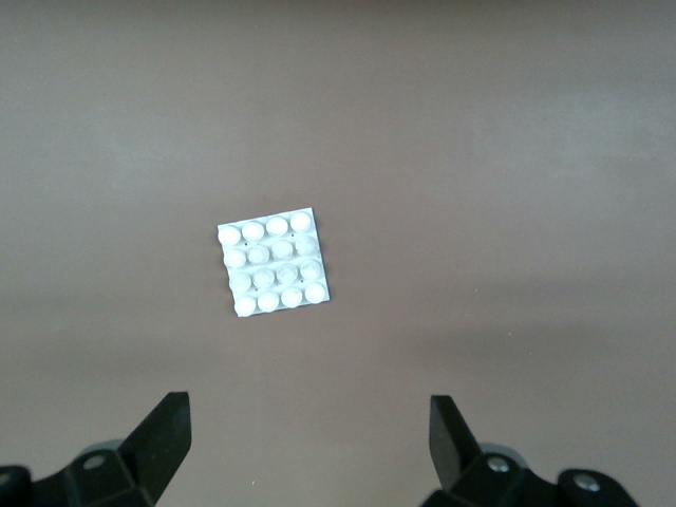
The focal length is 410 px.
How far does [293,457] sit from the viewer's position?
590 mm

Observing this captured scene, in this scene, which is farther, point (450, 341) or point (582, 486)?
point (450, 341)

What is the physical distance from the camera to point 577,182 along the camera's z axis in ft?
1.778

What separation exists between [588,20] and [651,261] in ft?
1.080

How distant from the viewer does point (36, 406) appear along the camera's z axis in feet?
1.893

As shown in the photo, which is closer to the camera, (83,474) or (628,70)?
(83,474)

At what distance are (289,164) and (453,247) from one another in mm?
246

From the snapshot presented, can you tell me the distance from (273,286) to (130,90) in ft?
1.031

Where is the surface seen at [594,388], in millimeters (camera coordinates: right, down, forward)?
(362, 190, 578)

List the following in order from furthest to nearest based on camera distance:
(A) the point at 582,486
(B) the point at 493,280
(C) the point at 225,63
(B) the point at 493,280 → (C) the point at 225,63 → (A) the point at 582,486

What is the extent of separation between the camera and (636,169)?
0.540 m

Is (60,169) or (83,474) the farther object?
(60,169)

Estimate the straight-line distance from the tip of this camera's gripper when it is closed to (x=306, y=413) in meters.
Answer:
0.451

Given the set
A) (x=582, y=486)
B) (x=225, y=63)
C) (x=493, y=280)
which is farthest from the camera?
(x=493, y=280)

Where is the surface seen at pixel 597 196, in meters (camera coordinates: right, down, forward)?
(0.345, -0.078, 0.544)

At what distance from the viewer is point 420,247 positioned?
1.813 ft

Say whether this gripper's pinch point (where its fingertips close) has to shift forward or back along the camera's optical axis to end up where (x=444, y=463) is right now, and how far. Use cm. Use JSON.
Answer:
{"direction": "back", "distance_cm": 2.7}

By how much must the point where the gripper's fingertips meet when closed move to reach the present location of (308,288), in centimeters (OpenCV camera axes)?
(-3.2, -1.5, 38.4)

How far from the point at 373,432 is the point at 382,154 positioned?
39.0 cm

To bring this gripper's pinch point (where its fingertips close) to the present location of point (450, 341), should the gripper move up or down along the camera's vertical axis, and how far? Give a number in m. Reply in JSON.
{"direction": "down", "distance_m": 0.061}

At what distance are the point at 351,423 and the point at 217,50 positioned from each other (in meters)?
0.535

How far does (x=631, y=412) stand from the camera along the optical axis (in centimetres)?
58.3

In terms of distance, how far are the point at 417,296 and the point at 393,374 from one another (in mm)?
117

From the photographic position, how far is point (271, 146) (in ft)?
1.756

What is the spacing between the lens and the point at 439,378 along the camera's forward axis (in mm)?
576

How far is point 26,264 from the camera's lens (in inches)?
21.72

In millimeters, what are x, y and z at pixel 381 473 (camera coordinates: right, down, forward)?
(60, 320, 594)
